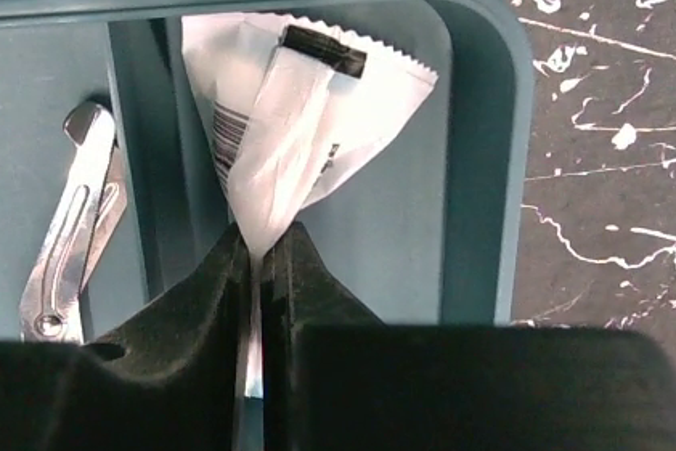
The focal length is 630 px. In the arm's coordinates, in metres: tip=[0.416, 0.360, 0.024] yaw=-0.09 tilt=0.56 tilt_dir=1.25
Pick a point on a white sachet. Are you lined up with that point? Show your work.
White sachet: at (294, 109)
Going straight down, the gripper lands at: (260, 227)
Gap right in the image: about 0.005 m
Gap up in the image: about 0.033 m
Image right, in the arm's axes = (cos(yaw), sin(yaw)) = (cos(-0.09), sin(-0.09)) = (0.996, -0.090)
Image up, in the arm's axes = (-sin(yaw), cos(yaw)) = (0.090, 0.996)
Move = gap right * image right + gap up * image up = 0.005 * (0.996, -0.090) + 0.033 * (0.090, 0.996) = (0.008, 0.032) m
Goal = tip + move = (0.416, 0.360) + (0.008, 0.032) = (0.424, 0.392) m
Length of the move = sqrt(0.008^2 + 0.032^2) = 0.033 m
Lined up (within 0.02 m)? 0.033 >= 0.02, so no
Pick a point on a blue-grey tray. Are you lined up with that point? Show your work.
Blue-grey tray: at (487, 169)
Going straight down, the gripper lands at: (260, 227)
Gap right in the image: about 0.048 m
Gap up in the image: about 0.018 m
Image right, in the arm's axes = (cos(yaw), sin(yaw)) = (cos(-0.09), sin(-0.09)) = (0.996, -0.090)
Image up, in the arm's axes = (-sin(yaw), cos(yaw)) = (0.090, 0.996)
Move = gap right * image right + gap up * image up = 0.048 * (0.996, -0.090) + 0.018 * (0.090, 0.996) = (0.049, 0.014) m
Goal = tip + move = (0.416, 0.360) + (0.049, 0.014) = (0.465, 0.374) m
Length of the move = sqrt(0.049^2 + 0.014^2) = 0.051 m
Lined up (within 0.02 m)? 0.051 >= 0.02, so no
